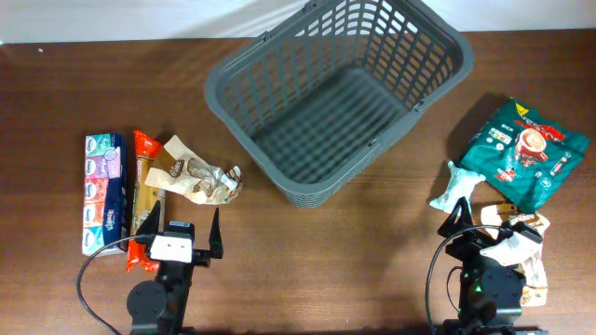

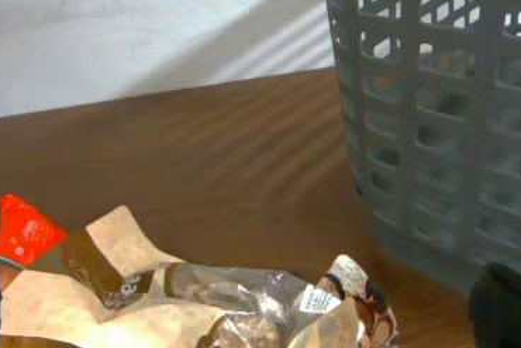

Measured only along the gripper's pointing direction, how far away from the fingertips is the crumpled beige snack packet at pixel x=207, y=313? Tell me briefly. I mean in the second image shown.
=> About 0.101 m.
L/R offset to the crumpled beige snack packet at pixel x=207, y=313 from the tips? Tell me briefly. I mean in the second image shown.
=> 0.022 m to the left, more or less.
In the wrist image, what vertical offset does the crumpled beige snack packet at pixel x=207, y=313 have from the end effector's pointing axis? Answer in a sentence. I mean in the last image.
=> Moving 0.119 m down aligns it.
